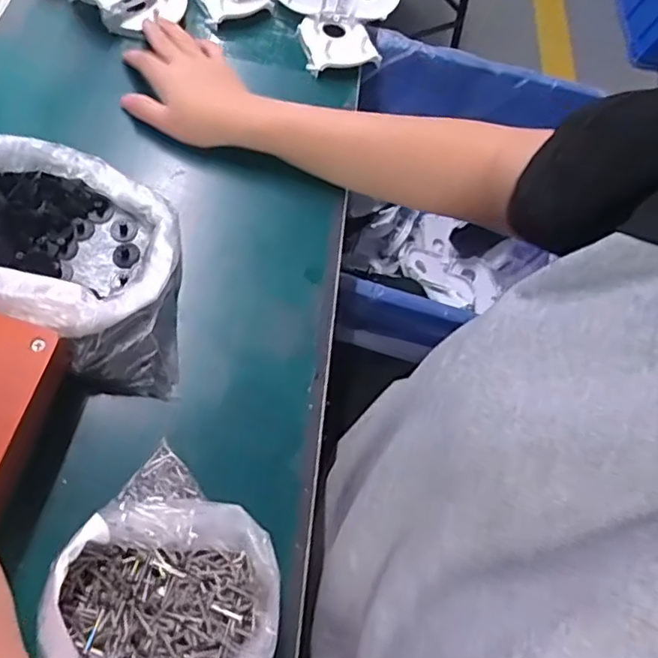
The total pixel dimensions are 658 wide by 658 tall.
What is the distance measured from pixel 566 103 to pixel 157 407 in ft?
2.298

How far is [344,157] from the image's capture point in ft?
1.477

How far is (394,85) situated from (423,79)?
0.041 metres

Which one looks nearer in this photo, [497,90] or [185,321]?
[185,321]

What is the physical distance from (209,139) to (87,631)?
334 millimetres

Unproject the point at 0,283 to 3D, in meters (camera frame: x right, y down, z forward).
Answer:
(-0.202, -0.027, 0.321)

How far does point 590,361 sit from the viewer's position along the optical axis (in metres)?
0.262

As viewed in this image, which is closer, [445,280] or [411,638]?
[411,638]

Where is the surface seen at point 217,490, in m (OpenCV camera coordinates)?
(-0.072, 0.096, 0.372)

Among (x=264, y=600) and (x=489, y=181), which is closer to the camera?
(x=264, y=600)

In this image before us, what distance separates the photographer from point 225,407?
38.7cm

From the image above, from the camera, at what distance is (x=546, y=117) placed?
809 millimetres

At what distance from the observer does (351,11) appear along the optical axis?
0.511 metres

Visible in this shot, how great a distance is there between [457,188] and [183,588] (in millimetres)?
330

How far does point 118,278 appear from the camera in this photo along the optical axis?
0.395 metres

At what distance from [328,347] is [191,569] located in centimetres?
16.6

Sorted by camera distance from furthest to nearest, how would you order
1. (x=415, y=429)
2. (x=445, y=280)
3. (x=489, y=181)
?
(x=445, y=280) > (x=489, y=181) > (x=415, y=429)

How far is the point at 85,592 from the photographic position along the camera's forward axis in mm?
306

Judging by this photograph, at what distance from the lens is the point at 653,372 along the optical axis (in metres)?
0.245

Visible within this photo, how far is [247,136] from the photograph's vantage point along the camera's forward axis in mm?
437

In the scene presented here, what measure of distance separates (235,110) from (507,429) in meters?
0.304

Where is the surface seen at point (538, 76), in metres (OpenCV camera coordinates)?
(0.279, -0.345, 0.763)

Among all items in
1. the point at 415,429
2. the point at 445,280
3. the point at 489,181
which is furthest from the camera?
the point at 445,280
